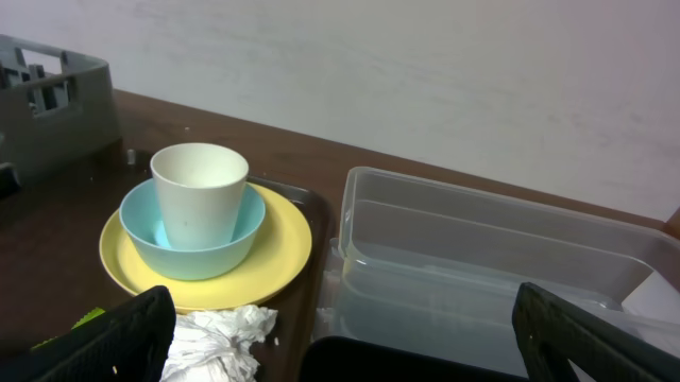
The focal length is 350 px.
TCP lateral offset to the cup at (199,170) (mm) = left 123
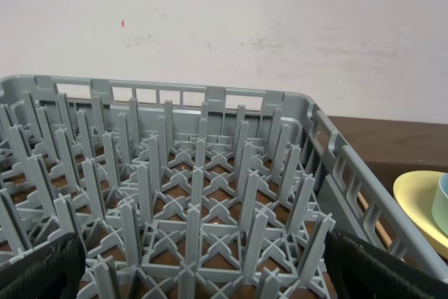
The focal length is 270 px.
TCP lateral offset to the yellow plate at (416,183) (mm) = right 306
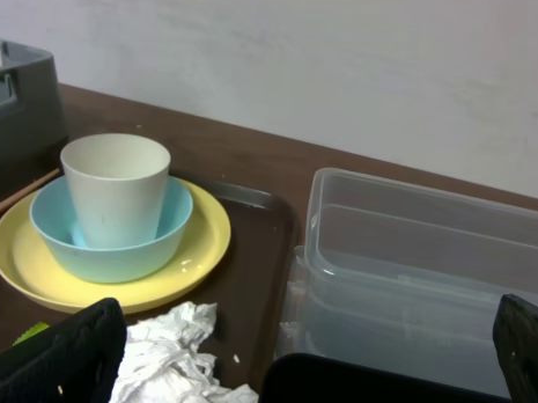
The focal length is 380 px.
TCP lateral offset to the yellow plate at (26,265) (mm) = left 213
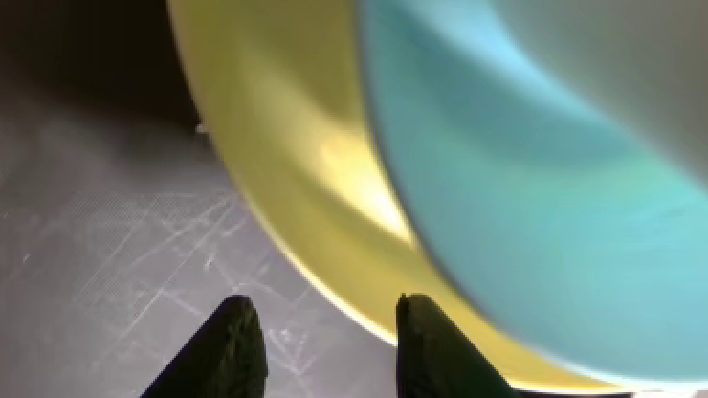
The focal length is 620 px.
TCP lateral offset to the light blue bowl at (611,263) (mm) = right 51
